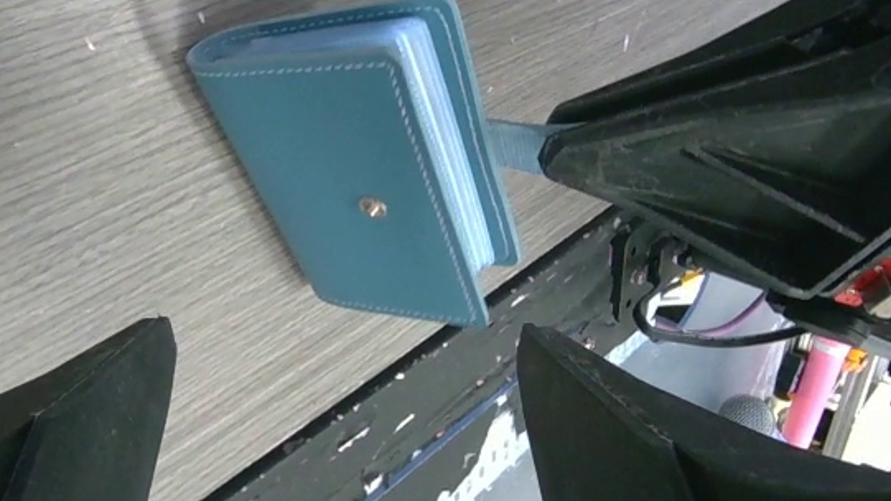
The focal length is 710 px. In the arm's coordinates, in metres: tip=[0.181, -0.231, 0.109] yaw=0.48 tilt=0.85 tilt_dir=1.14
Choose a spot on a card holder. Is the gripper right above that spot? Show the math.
Card holder: at (338, 89)
Spot straight below the gripper: (131, 213)
Error right in the image ~ 0.036 m
Error up in the image ~ 0.040 m
Image right, in the arm's axes = (cos(yaw), sin(yaw)) = (cos(0.48), sin(0.48)) = (0.887, 0.462)
Image up, in the arm's axes = (-sin(yaw), cos(yaw)) = (-0.462, 0.887)
Move = error right * image right + error up * image up = 0.036 * (0.887, 0.462) + 0.040 * (-0.462, 0.887) = (0.013, 0.052) m
New position = tip + move = (0.181, -0.231) + (0.013, 0.052) = (0.194, -0.179) m
Length of the move = sqrt(0.013**2 + 0.052**2) = 0.054 m
Lined up (within 0.02 m)? 0.054 >= 0.02, so no
